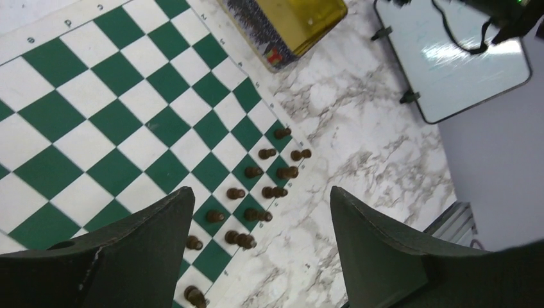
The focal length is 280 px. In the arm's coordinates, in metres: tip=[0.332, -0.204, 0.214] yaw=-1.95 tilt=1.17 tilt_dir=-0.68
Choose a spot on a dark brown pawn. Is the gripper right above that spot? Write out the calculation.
Dark brown pawn: pixel (254, 215)
Going straight down, the gripper lands at: (165, 203)
Gap right in the picture: about 0.106 m
Gap up in the picture: about -0.013 m
Picture right, in the arm's axes = (cos(yaw), sin(yaw)) = (cos(-1.95), sin(-1.95)) = (-0.370, -0.929)
Picture up, in the arm's axes = (-sin(yaw), cos(yaw)) = (0.929, -0.370)
Move = gap right * picture right + gap up * picture up = 0.106 * (-0.370, -0.929) + (-0.013) * (0.929, -0.370) = (-0.051, -0.094) m
New position = tip + move = (0.332, -0.204) + (-0.051, -0.094) = (0.281, -0.298) m
Distance to move = sqrt((-0.051)^2 + (-0.094)^2) = 0.107 m
Lined up (within 0.02 m)? 0.107 >= 0.02, so no
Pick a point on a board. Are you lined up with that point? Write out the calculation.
Board: pixel (140, 117)
Going straight down, the gripper lands at: (165, 203)
Gap right in the picture: about -0.033 m
Gap up in the picture: about 0.092 m
Picture right, in the arm's axes = (cos(yaw), sin(yaw)) = (cos(-1.95), sin(-1.95)) = (-0.370, -0.929)
Picture up, in the arm's axes = (-sin(yaw), cos(yaw)) = (0.929, -0.370)
Move = gap right * picture right + gap up * picture up = -0.033 * (-0.370, -0.929) + 0.092 * (0.929, -0.370) = (0.098, -0.003) m
New position = tip + move = (0.332, -0.204) + (0.098, -0.003) = (0.430, -0.207) m
Distance to move = sqrt(0.098^2 + (-0.003)^2) = 0.098 m
Lined up (within 0.02 m)? 0.098 >= 0.02, so no
